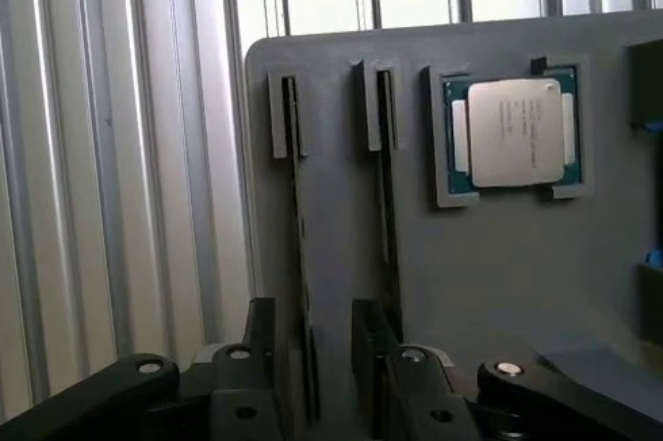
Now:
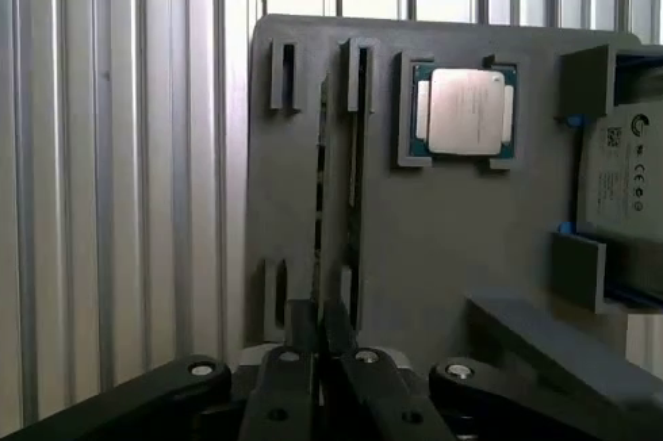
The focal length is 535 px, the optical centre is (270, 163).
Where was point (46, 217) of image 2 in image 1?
[53, 286]
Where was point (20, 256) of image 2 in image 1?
[29, 332]
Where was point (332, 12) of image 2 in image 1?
[366, 21]
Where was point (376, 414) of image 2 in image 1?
on the gripper
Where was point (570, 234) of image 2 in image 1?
[660, 267]
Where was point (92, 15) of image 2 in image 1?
[84, 52]
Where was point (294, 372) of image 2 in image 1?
on the gripper
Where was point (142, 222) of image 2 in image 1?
[162, 284]
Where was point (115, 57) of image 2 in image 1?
[115, 98]
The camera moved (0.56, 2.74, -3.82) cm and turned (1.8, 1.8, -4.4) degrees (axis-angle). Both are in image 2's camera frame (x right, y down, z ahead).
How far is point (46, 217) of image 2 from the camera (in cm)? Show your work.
In image 1: (53, 286)
Lens distortion: small
Without the rotation = (53, 286) rotated by (-1.8, -1.8, 4.4) degrees = (22, 288)
Shift in y = 288 − 217 = 71 px
Pixels from centre = 288 − 163 = 125 px
Depth = (focal length × move down − pixels from centre × move ahead) ÷ shift = (535 × 2.74 − 125 × (-3.82)) ÷ 71 = (1465.9 − (-477.5)) ÷ 71 = 1943.4 ÷ 71 = 27.4 cm
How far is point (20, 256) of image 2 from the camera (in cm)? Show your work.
In image 1: (29, 332)
Lens distortion: small
Without the rotation = (29, 332) rotated by (-1.8, -1.8, 4.4) degrees = (-7, 333)
Shift in y = 333 − 256 = 77 px
Pixels from centre = 333 − 163 = 170 px
Depth = (focal length × move down − pixels from centre × move ahead) ÷ shift = (535 × 2.74 − 170 × (-3.82)) ÷ 77 = (1465.9 − (-649.4)) ÷ 77 = 2115.3 ÷ 77 = 27.5 cm
